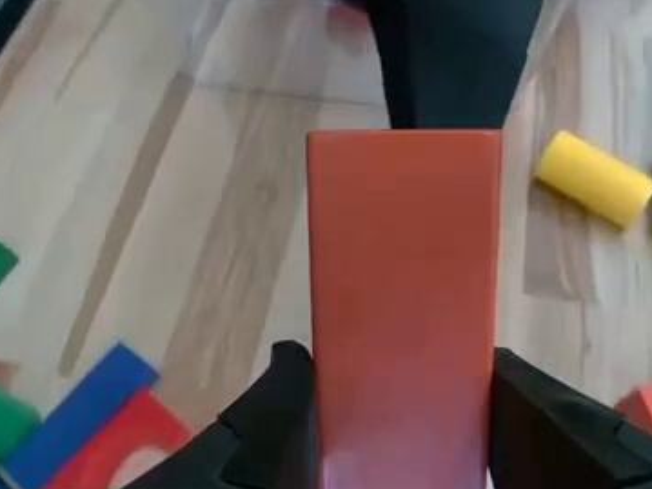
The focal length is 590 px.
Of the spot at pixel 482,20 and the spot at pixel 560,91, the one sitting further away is the spot at pixel 560,91.
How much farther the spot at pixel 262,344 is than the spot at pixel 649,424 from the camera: 5.6 cm.
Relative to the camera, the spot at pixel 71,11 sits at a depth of 43.9 cm.
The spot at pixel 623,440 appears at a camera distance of 6.7 cm.
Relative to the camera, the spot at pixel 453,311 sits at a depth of 9.3 cm.
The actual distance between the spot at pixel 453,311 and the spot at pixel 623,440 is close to 3.2 cm.
